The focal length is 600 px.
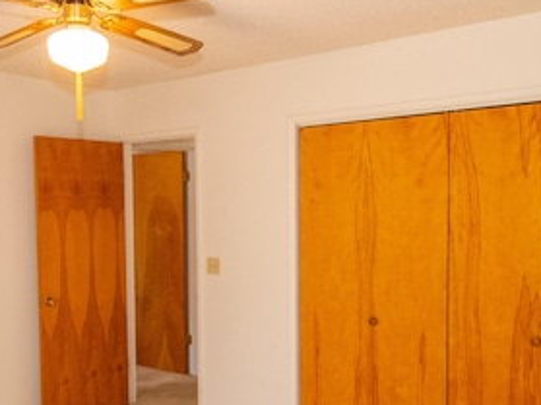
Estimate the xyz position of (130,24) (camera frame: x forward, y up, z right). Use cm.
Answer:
(211, 62, -50)

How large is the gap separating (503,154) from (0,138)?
2.98m

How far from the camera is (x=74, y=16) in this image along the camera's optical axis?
2012 millimetres

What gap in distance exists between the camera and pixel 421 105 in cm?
321

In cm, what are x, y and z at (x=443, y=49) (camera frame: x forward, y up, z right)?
(316, 76, 85)

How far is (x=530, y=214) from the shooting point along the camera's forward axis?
2959 mm

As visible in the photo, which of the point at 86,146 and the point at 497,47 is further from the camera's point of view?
the point at 86,146

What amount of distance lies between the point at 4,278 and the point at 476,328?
9.39 ft

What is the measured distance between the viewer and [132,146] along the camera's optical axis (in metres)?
4.64

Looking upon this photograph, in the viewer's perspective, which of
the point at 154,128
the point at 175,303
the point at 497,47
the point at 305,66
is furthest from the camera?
the point at 175,303

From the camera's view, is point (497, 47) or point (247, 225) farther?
point (247, 225)

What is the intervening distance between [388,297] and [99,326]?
2.09 m

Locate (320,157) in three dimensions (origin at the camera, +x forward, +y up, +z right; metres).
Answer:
(3.58, 0.25, 0.28)

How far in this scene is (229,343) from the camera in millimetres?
3905

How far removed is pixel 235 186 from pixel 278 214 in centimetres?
37

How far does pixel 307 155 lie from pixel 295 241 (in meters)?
0.51

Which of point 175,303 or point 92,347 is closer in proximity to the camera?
point 92,347

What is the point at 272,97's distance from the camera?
3725 mm

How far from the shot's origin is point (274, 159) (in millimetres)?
3722

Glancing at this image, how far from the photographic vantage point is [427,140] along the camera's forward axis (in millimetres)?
3233

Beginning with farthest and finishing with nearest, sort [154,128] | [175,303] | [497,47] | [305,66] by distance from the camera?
[175,303], [154,128], [305,66], [497,47]

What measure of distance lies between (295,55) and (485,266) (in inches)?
61.5

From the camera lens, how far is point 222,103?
394 centimetres
